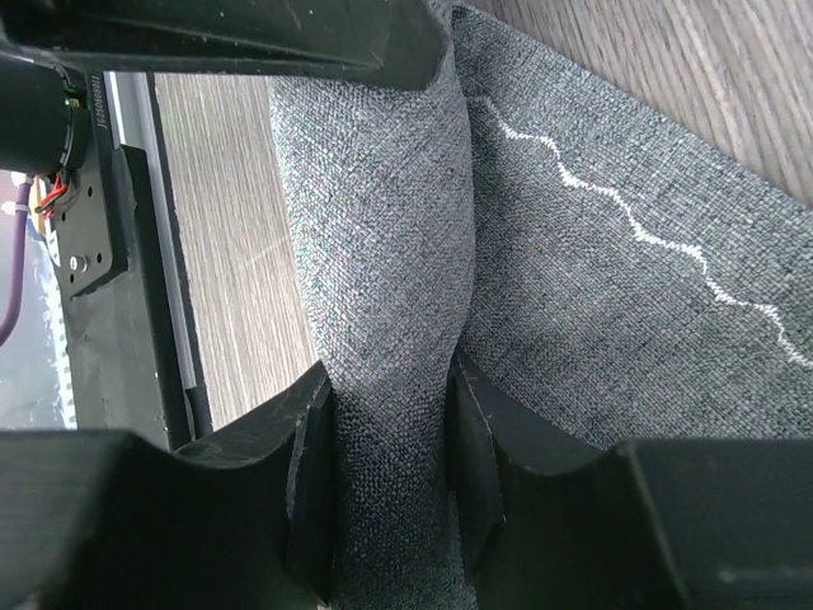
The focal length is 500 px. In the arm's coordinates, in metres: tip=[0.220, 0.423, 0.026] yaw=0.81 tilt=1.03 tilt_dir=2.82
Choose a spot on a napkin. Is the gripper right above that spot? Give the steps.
Napkin: pixel (382, 254)
Spot straight below the gripper: (422, 361)
Offset right in the image ≈ 0.016 m, ignoring height (the point only appears left of the landing spot because of the viewpoint)
Offset up in the image ≈ 0.029 m
Image right, in the arm's axes = (cos(yaw), sin(yaw)) = (cos(0.81), sin(0.81)) = (0.689, 0.724)
Image up, in the arm's axes = (-sin(yaw), cos(yaw)) = (-0.724, 0.689)
Move = offset right × image right + offset up × image up = 0.016 × (0.689, 0.724) + 0.029 × (-0.724, 0.689) = (-0.010, 0.032) m
Goal = tip + move = (0.220, 0.423) + (-0.010, 0.032) = (0.210, 0.455) m
Distance to move = √((-0.010)² + 0.032²) = 0.034 m
Lined up (within 0.02 m)? 0.034 ≥ 0.02, so no
